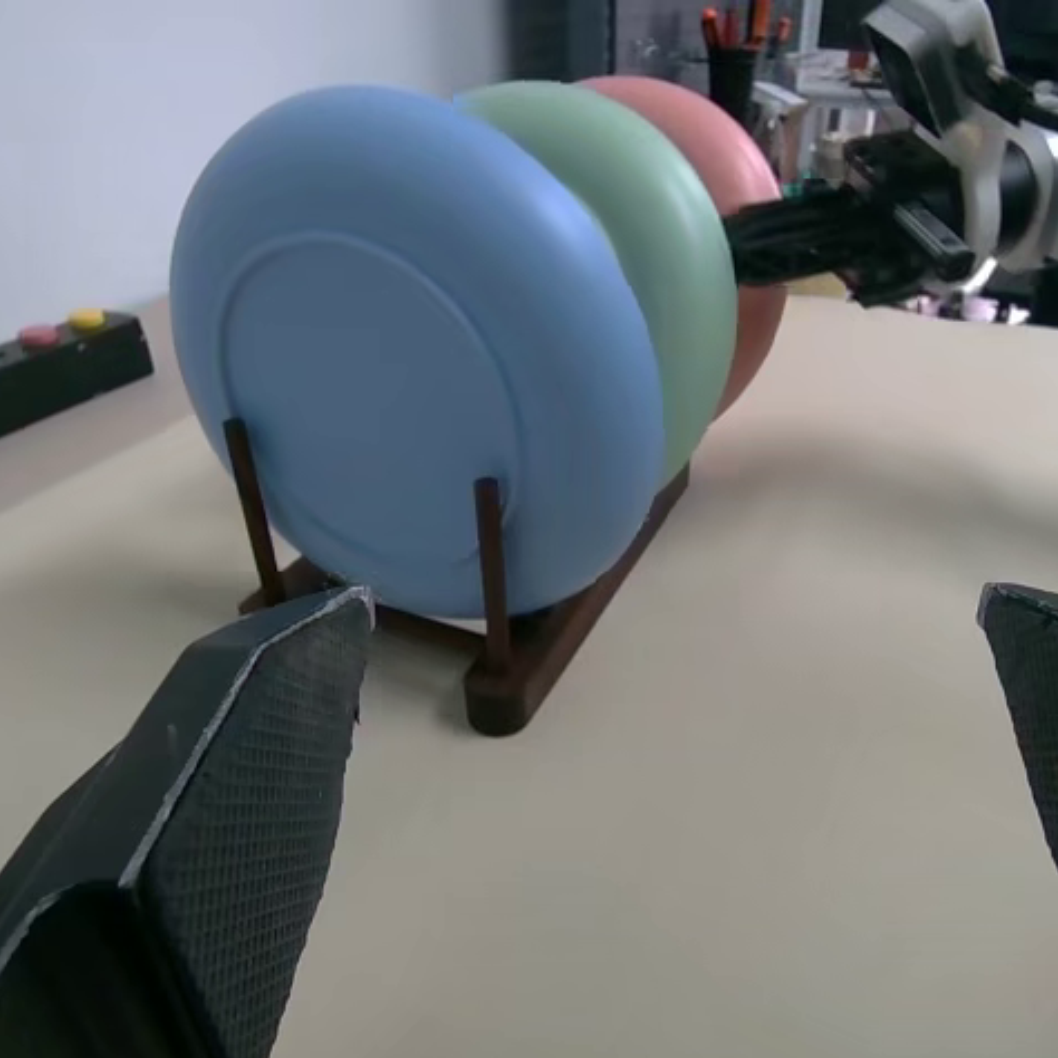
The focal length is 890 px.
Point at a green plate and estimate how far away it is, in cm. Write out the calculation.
Position in the image: (652, 206)
Edges: (546, 83), (720, 395)
Span in the image = √((720 − 546)² + (395 − 83)²) = 357 px
Physical span ≈ 12.7 cm
Distance = focal length × physical span / span in the image = 890 × 12.7 / 357 = 31.7 cm
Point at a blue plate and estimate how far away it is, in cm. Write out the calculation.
Position in the image: (414, 318)
Edges: (245, 128), (593, 579)
Span in the image = √((593 − 245)² + (579 − 128)²) = 570 px
Physical span ≈ 17.1 cm
Distance = focal length × physical span / span in the image = 890 × 17.1 / 570 = 26.7 cm
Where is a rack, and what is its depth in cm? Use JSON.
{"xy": [523, 652], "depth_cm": 31.6}
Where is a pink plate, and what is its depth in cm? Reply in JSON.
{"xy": [722, 155], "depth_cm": 38.0}
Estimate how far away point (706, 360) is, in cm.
32.8
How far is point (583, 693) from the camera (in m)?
0.33
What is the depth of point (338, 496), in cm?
30.4
